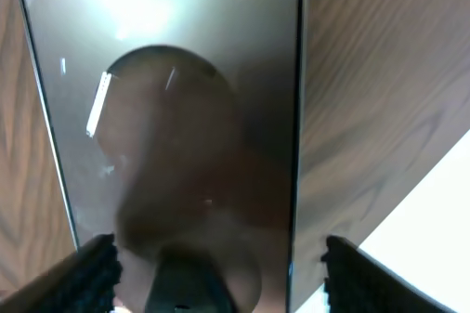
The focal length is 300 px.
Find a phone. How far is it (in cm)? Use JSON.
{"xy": [167, 54], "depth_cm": 20.1}
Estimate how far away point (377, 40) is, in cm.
25.5
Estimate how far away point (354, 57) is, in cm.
25.9
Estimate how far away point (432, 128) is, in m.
0.380
